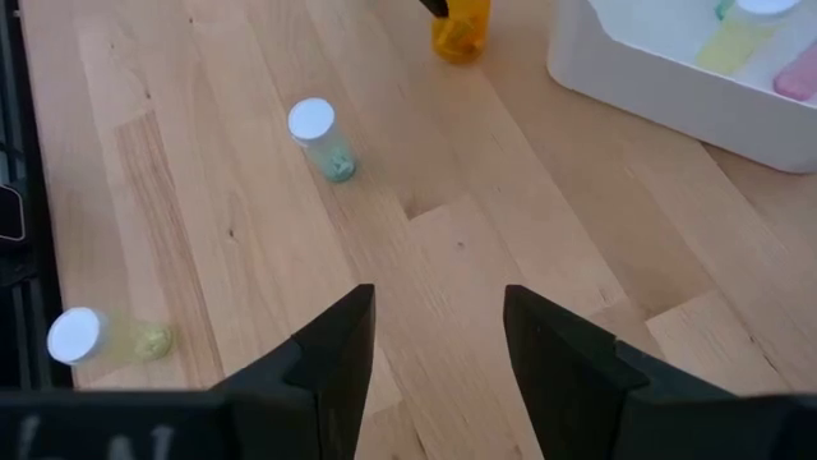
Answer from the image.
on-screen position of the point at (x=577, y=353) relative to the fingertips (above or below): Below.
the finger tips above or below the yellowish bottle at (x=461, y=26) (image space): Below.
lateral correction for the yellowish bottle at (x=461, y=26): Right.
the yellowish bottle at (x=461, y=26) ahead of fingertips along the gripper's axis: 20 cm.
